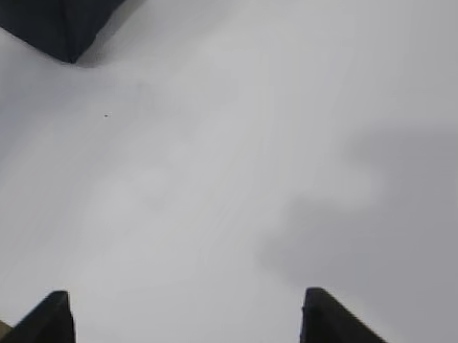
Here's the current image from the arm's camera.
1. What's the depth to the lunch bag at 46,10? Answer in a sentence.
The depth is 42.3 centimetres.
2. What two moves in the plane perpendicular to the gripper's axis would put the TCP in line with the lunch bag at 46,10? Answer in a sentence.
It's 10.6 centimetres left and 5.2 centimetres up.
